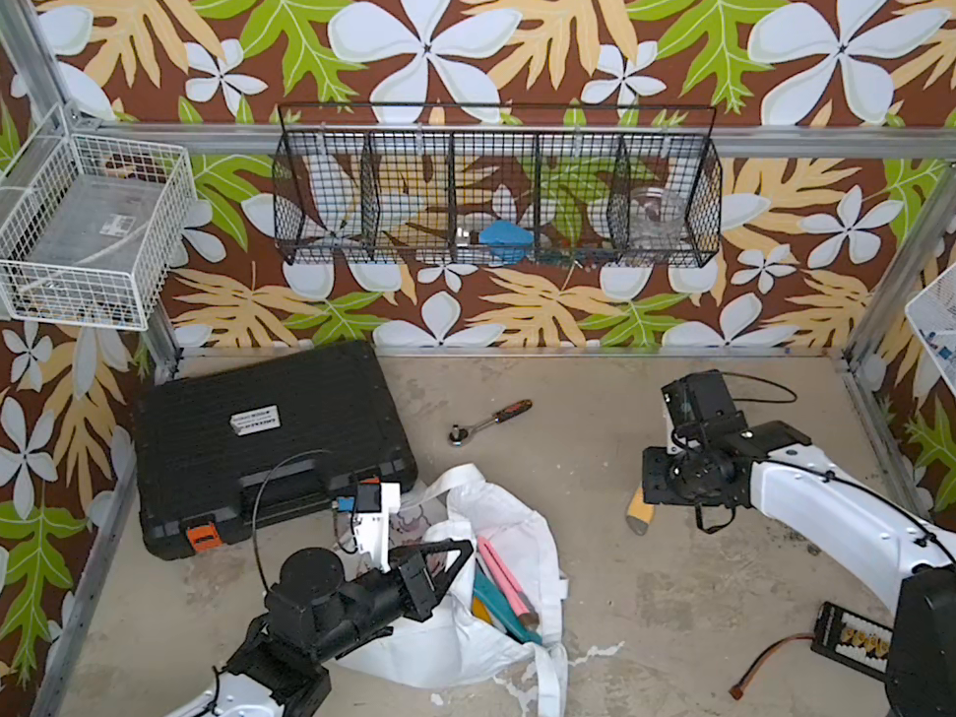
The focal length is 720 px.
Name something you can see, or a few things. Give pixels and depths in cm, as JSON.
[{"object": "black wire basket", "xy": [374, 201], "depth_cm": 100.5}, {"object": "white wire basket", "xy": [88, 228], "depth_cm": 86.5}, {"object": "blue object in basket", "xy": [509, 241], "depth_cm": 96.1}, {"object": "black tool case", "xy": [228, 449], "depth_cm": 102.2}]
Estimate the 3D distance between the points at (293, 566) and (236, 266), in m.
0.651
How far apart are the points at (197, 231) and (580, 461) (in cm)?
67.2
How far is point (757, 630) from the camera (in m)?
0.927
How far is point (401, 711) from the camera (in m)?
0.862
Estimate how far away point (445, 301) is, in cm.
119.2
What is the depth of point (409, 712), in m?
0.860
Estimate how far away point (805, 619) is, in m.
0.939
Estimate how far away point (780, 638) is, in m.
0.922
